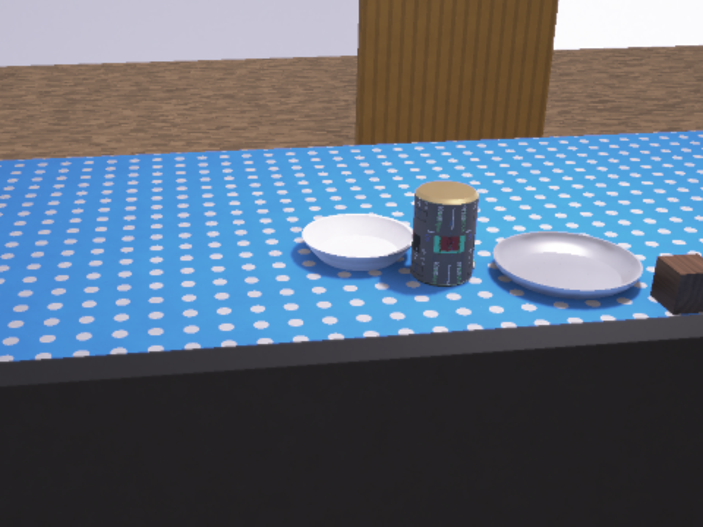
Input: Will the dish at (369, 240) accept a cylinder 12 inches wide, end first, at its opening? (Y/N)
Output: N
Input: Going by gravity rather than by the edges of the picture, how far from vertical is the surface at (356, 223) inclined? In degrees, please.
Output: 37 deg
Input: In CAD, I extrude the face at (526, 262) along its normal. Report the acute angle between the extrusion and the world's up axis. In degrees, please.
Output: 1 deg
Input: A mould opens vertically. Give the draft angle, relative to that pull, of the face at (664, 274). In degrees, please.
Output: 1 deg
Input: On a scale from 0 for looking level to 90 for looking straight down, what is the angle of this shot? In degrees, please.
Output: 24 deg
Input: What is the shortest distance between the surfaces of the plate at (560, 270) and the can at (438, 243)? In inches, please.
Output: 1 inch
